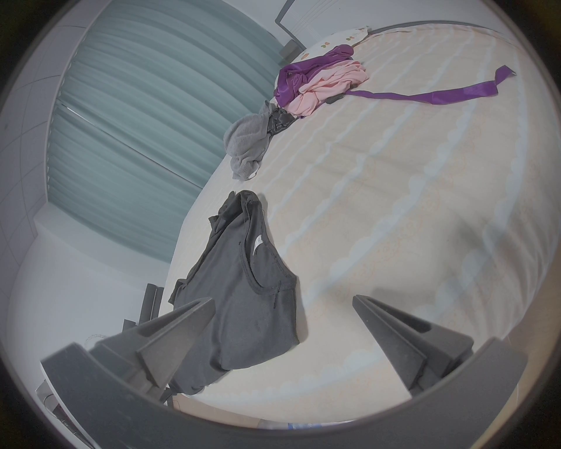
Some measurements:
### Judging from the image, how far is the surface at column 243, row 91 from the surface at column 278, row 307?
65 inches

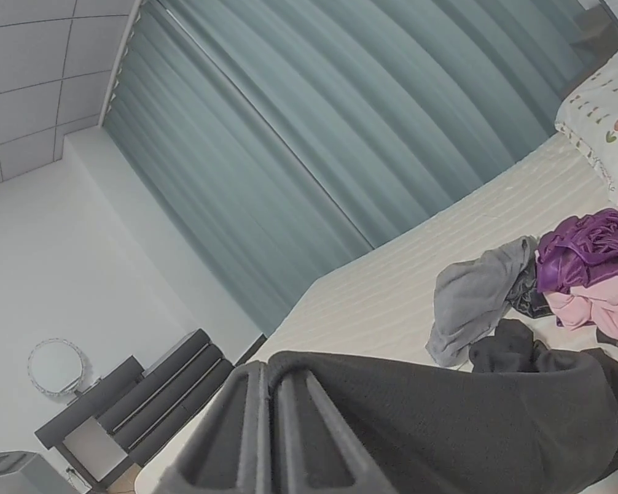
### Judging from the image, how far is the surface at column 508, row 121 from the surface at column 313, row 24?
44 inches

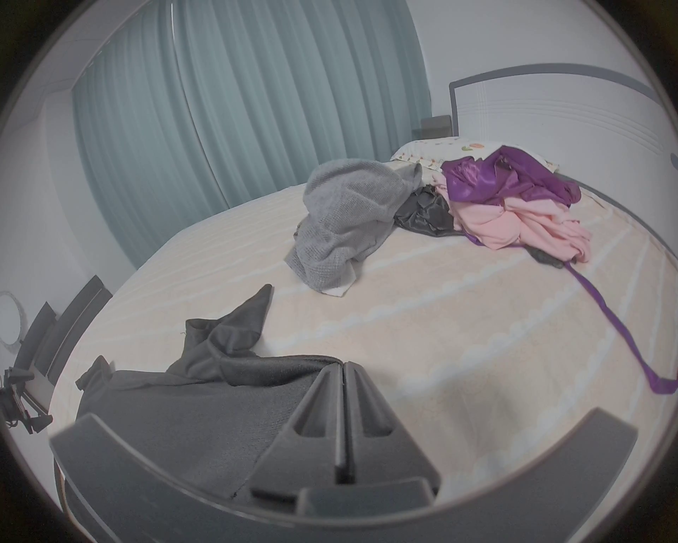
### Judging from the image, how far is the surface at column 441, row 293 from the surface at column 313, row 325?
5 inches

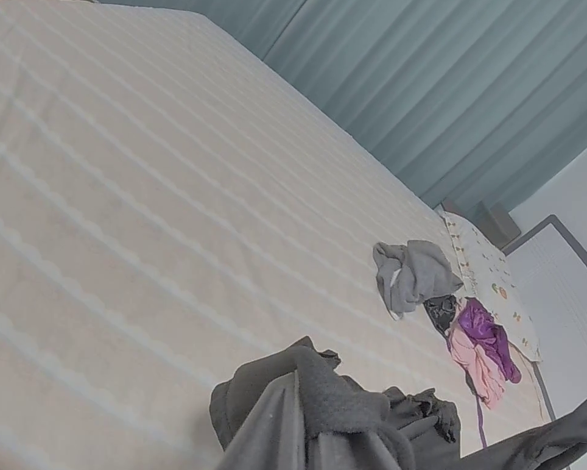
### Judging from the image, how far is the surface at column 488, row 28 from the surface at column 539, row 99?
19 inches

